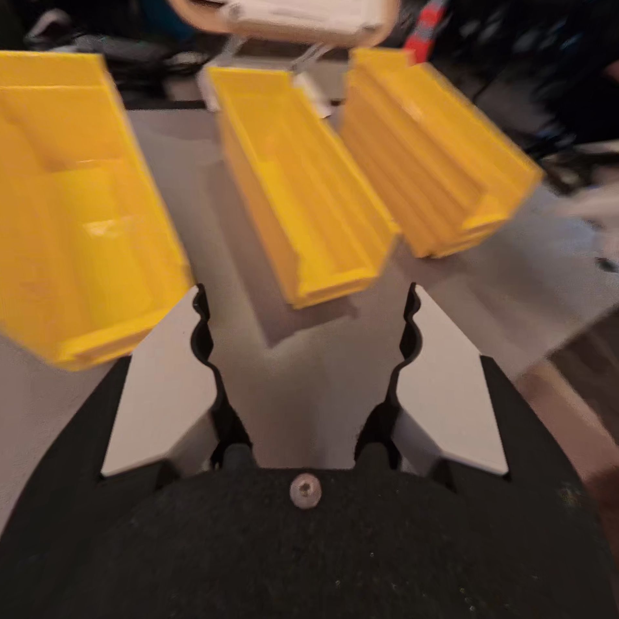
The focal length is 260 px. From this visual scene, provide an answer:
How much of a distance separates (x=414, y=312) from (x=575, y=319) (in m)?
0.456

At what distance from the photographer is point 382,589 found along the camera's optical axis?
39 mm

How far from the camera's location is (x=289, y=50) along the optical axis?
81.7cm

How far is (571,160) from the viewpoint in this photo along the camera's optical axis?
269 mm

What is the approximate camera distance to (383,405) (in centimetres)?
26.9

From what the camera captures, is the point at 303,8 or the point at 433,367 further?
the point at 303,8

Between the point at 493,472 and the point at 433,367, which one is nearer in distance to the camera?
the point at 493,472

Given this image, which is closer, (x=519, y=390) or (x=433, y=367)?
(x=433, y=367)

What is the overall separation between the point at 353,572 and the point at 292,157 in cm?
41.9

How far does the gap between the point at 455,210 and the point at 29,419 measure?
454 mm

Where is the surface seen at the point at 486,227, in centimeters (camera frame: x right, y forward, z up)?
(23.0, 34.0, 10.7)

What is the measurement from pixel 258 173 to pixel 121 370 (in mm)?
217

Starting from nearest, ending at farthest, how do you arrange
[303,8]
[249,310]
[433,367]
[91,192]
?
[433,367]
[249,310]
[91,192]
[303,8]

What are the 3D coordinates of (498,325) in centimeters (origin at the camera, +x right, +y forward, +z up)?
(25.8, 35.7, -2.2)

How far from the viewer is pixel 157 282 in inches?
10.99

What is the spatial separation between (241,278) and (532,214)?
567mm

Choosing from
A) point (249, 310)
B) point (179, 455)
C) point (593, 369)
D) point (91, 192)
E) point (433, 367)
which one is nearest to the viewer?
point (179, 455)

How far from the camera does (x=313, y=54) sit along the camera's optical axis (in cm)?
45.4

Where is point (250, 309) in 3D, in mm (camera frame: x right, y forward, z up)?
(-65, 288, -1)

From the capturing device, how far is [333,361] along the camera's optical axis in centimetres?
28.2

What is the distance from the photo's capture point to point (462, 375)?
7.9 cm

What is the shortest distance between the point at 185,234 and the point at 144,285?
0.264 feet

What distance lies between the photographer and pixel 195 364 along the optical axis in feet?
0.269
